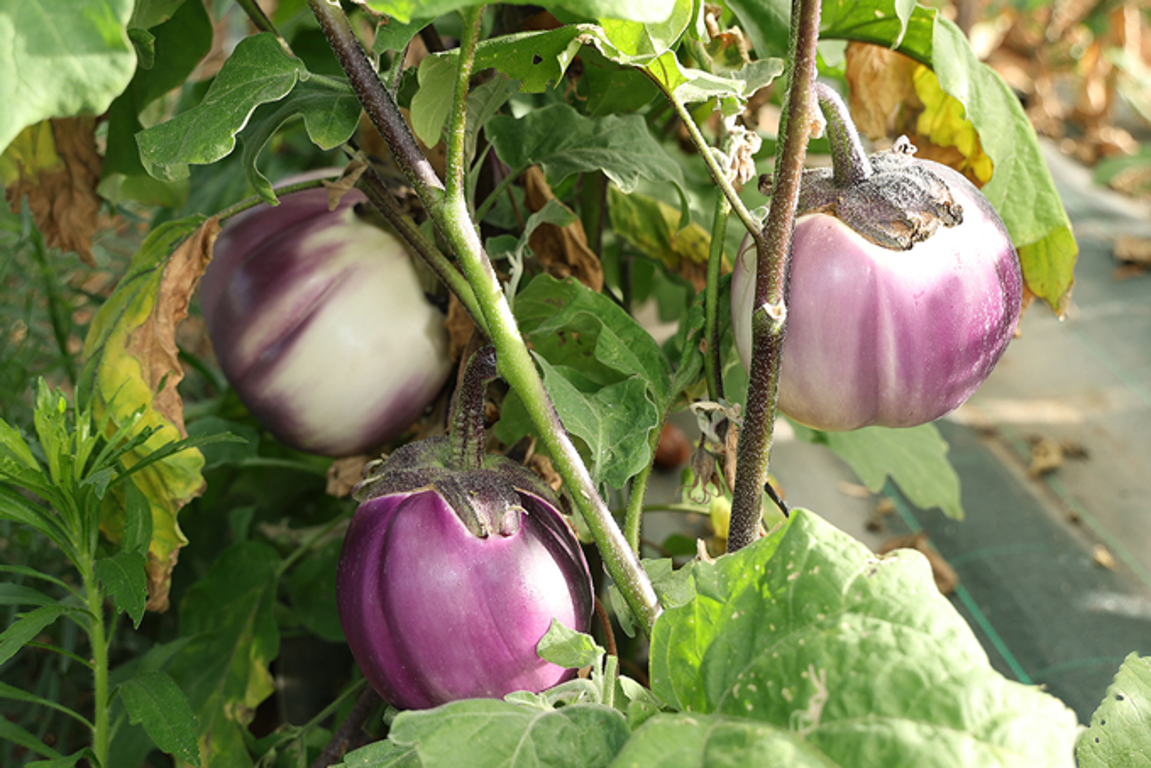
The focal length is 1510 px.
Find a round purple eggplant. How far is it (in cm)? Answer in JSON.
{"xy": [891, 303], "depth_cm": 51.8}
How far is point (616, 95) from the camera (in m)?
0.635
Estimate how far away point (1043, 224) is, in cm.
61.7
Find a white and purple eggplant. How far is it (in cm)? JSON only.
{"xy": [459, 569], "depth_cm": 53.9}
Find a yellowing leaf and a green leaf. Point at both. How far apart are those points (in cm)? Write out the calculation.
Yellowing leaf: at (149, 383), depth ≈ 63.9 cm
Green leaf: at (1013, 166), depth ≈ 62.0 cm
Difference across the image ≈ 37.1 cm
Depth difference = 63.9 - 62.0 = 1.9 cm
Straight-line distance = √(difference across the image² + depth difference²) = √(37.1² + 1.9²) = 37.1 cm
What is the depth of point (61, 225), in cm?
75.8
